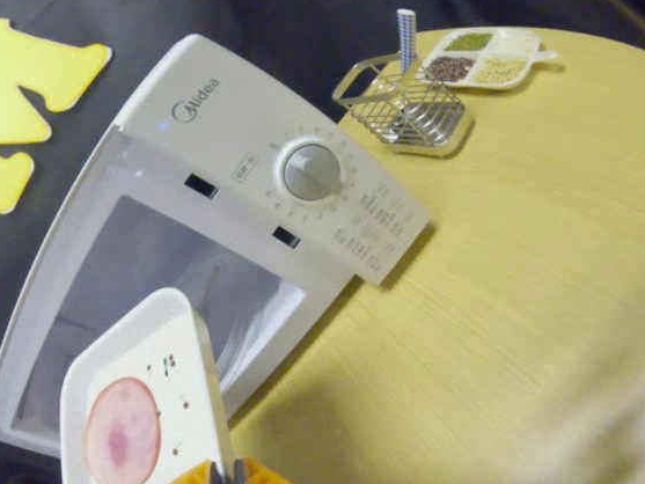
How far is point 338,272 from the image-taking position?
12.73 inches

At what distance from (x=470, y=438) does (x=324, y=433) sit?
0.13 m

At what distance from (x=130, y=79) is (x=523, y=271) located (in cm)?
63.1

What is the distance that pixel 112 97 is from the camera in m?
0.52

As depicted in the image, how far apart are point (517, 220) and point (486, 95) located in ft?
0.66

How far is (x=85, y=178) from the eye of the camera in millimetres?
194

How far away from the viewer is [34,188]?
490 millimetres

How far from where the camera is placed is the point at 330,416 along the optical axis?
27.8 centimetres

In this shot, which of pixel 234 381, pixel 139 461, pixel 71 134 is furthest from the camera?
pixel 71 134

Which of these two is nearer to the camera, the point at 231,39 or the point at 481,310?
the point at 481,310

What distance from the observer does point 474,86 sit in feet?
1.23

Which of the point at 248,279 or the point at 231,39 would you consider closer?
the point at 248,279

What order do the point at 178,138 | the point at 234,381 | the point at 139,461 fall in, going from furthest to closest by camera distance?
the point at 234,381, the point at 178,138, the point at 139,461

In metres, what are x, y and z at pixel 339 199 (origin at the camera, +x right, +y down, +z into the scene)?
(0.013, -0.034, 0.262)

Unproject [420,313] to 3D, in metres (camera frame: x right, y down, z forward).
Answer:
(0.082, 0.060, 0.289)

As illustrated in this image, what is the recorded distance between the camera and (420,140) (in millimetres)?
372

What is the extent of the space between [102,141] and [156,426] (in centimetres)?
19.5

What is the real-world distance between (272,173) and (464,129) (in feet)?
0.78

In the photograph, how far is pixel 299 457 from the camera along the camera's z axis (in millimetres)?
266

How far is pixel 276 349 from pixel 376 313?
0.10m

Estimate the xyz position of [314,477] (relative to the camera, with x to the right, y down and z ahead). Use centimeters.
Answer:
(0.6, 21.0, 24.3)

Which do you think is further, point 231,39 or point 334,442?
point 231,39

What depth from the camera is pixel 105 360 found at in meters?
0.21
